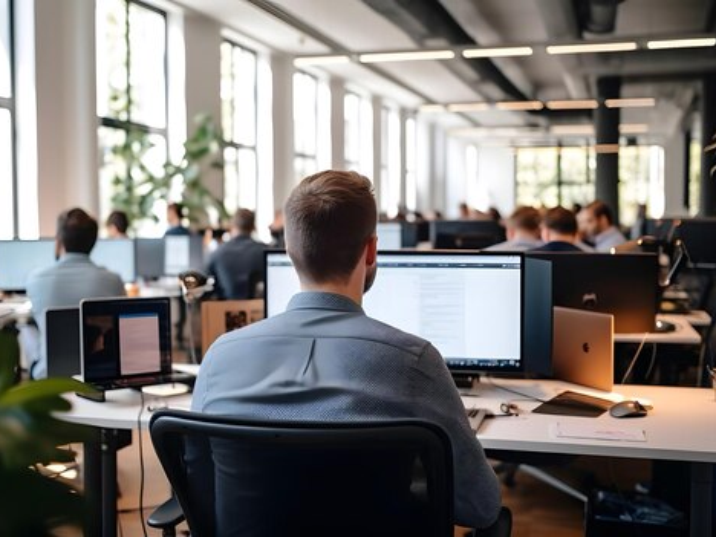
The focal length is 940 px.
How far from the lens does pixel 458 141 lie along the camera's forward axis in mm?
25422

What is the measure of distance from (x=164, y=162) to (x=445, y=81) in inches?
297

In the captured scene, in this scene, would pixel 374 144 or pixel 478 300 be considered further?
pixel 374 144

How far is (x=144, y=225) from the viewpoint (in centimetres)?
959

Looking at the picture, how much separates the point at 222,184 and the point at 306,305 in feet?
31.6

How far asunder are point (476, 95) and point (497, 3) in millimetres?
6230

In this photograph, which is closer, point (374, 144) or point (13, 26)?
point (13, 26)

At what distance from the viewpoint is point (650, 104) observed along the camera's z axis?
1519 centimetres

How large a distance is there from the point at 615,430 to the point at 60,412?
208cm

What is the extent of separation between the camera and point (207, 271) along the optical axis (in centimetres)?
741

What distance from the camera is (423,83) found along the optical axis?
16168mm

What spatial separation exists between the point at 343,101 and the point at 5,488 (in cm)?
1561

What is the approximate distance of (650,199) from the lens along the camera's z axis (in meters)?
25.2

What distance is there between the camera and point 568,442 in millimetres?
2344

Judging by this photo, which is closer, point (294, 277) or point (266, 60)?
point (294, 277)

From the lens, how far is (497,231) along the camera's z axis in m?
7.76

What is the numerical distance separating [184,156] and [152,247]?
6.91 feet

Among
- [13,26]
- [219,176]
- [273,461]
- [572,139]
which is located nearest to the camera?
[273,461]

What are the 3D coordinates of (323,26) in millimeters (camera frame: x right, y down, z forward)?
(-418, -2929, 11431)

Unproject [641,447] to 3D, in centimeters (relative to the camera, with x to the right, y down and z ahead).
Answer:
(68, 43, 229)

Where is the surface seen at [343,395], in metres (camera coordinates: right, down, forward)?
(-0.02, 0.21, 1.54)

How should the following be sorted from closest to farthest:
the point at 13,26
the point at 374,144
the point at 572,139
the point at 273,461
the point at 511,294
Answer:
the point at 273,461
the point at 511,294
the point at 13,26
the point at 374,144
the point at 572,139

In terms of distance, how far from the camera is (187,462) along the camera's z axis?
1.59 meters
